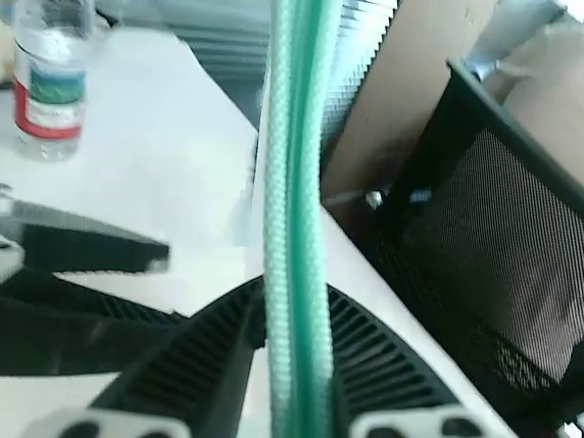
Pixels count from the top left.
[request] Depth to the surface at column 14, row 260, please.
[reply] 170 mm
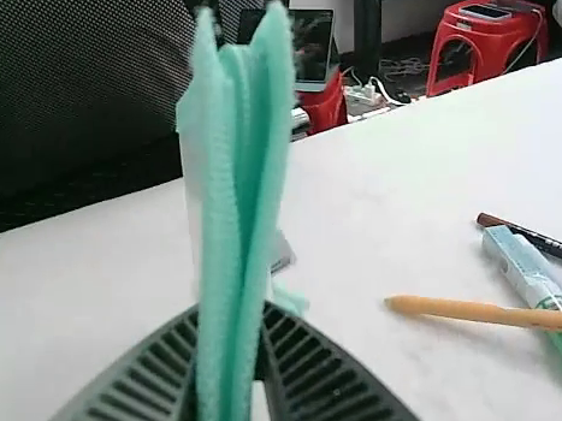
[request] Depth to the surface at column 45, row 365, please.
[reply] 340 mm
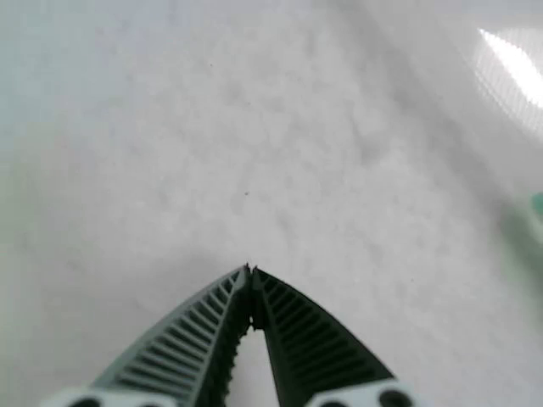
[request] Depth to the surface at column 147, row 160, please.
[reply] 188 mm
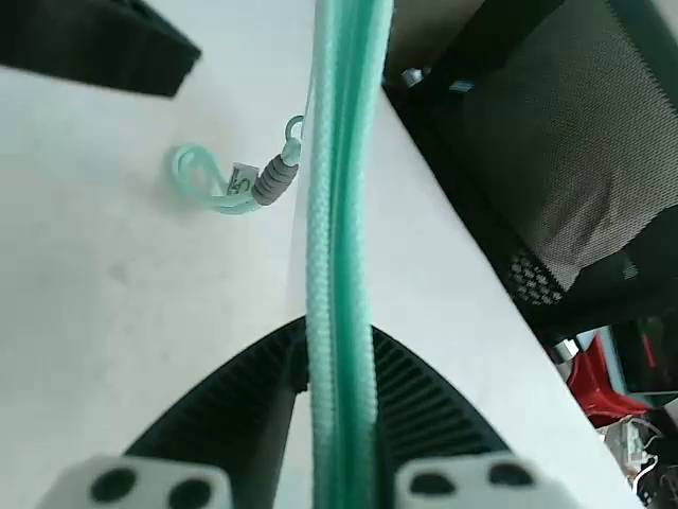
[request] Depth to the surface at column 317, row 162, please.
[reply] 110 mm
